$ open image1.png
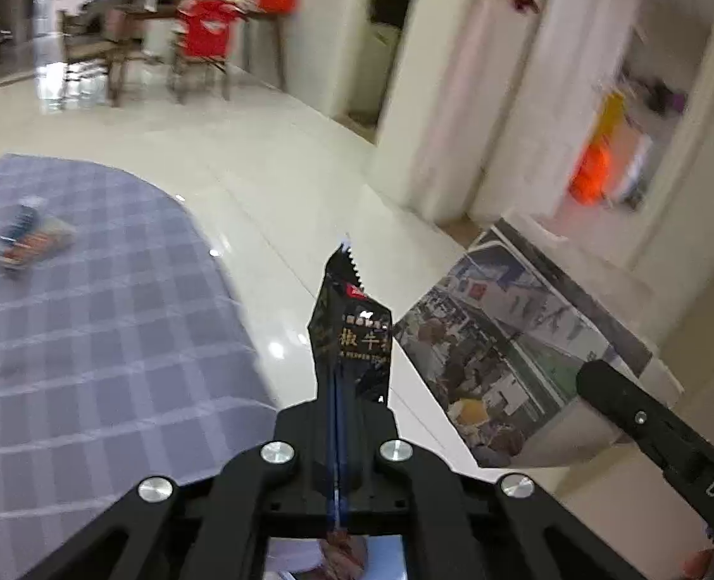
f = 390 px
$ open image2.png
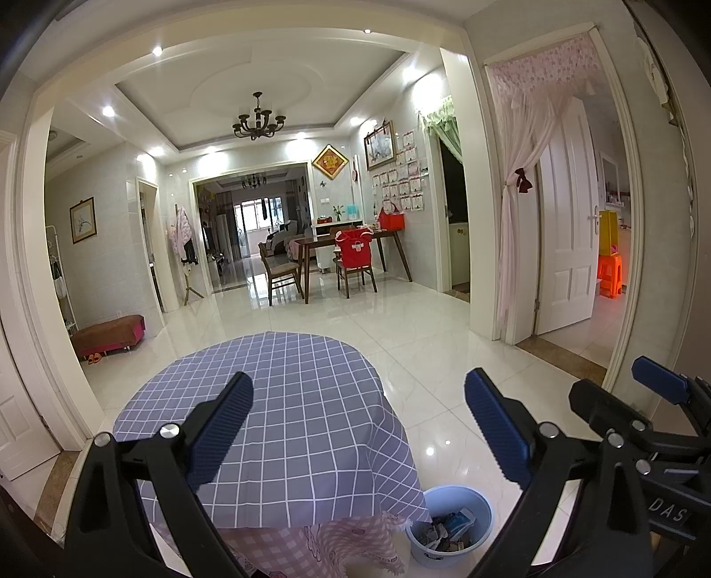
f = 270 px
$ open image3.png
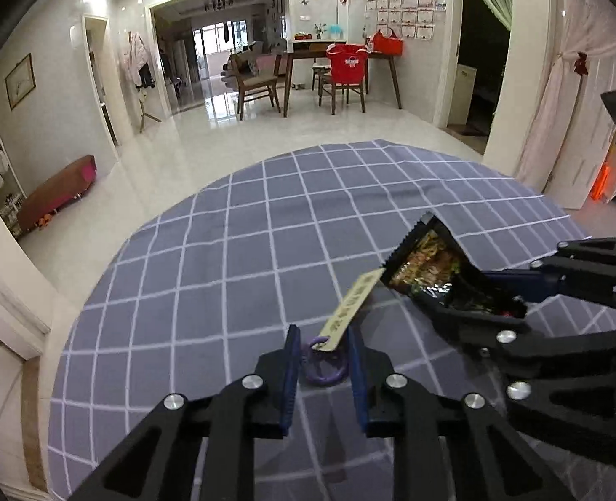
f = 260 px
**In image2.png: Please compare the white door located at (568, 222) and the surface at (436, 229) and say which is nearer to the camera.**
Closer: the white door located at (568, 222)

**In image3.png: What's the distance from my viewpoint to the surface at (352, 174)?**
Close to 218 millimeters.

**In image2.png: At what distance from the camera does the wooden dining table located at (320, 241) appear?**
It's 3223 millimeters away.

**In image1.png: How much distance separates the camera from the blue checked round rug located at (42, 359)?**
It's roughly 155 millimeters from the lens.

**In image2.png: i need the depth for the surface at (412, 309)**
The camera is 2747 millimeters from the surface at (412, 309).

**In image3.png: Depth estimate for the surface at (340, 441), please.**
The camera is 84 millimeters from the surface at (340, 441).

